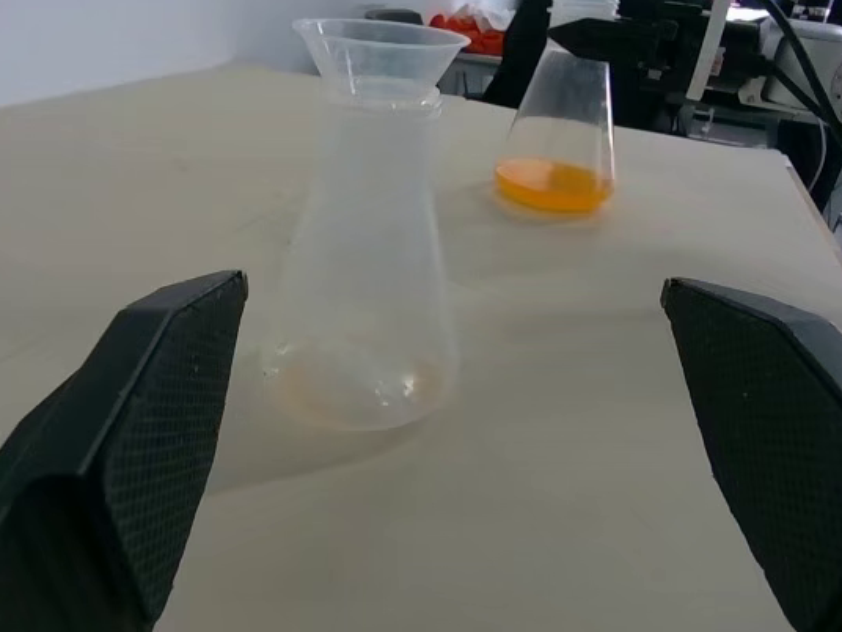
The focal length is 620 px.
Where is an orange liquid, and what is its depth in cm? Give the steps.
Position in the image: (544, 184)
Opposite edges: (496, 174), (606, 198)
Apparent span = √((606 − 496)² + (198 − 174)²) = 113 px
Actual span ≈ 8.0 cm
Distance = focal length × actual span ÷ apparent span = 620 × 8.0 ÷ 113 = 43.9 cm
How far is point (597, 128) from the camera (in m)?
0.410
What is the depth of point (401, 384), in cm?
24.2
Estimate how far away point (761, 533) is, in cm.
7.3
